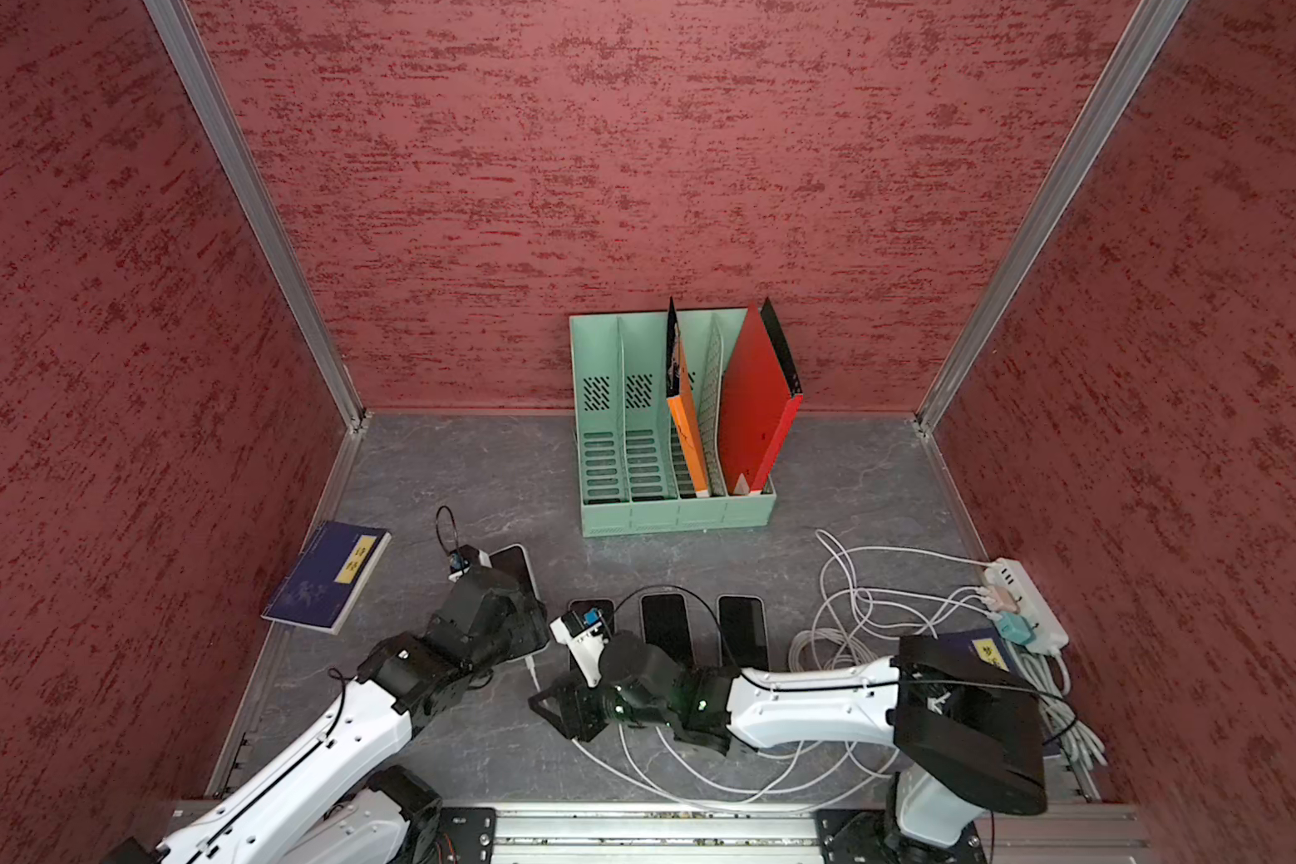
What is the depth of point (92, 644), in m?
0.65
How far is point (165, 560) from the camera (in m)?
0.75
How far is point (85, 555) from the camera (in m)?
0.64
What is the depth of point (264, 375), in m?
0.97
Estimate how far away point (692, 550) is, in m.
1.04
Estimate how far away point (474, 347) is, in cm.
114.2
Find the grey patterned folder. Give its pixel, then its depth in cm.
(714, 349), 104.9 cm
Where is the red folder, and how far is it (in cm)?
(756, 428), 91.4 cm
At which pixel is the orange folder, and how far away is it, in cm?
(678, 394), 82.9 cm
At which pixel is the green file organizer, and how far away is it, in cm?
(635, 478), 112.8 cm
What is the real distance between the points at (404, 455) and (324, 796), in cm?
76.8
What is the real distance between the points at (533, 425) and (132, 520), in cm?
66.9
